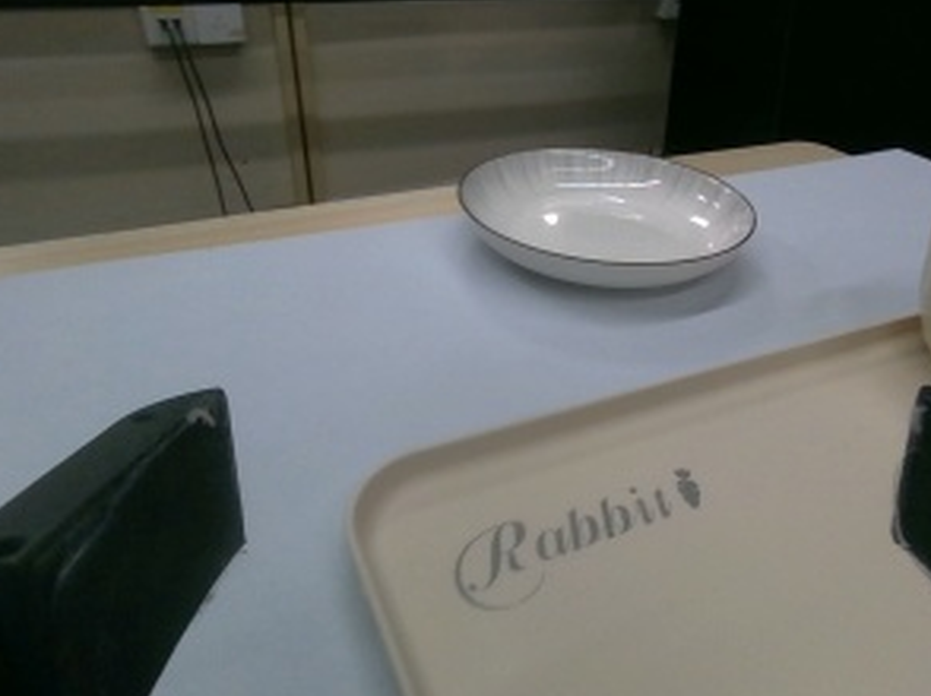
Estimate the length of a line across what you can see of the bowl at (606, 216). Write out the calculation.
Actual size ≈ 17.2 cm
Edges: (470, 218), (755, 218)
Size in pixels = 755 - 470 = 285 px
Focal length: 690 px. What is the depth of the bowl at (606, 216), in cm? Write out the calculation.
Distance = focal length · actual size / size in pixels = 690 · 17.2 / 285 = 41.6 cm
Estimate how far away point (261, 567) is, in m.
0.230
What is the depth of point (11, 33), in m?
1.160
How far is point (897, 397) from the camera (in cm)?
31.4
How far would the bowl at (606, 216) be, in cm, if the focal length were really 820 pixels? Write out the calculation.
Distance = focal length · actual size / size in pixels = 820 · 17.2 / 285 = 49.5 cm
